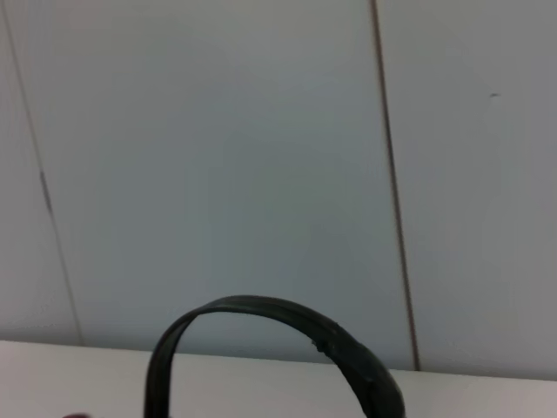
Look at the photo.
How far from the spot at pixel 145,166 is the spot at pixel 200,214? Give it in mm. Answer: about 75 mm
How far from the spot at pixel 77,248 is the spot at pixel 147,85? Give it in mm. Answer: about 212 mm
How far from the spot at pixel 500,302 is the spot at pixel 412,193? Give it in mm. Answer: about 108 mm
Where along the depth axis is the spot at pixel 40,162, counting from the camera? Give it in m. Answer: about 0.582 m
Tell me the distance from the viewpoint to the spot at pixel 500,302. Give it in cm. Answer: about 41.3 cm
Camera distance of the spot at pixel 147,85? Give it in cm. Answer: about 49.9 cm
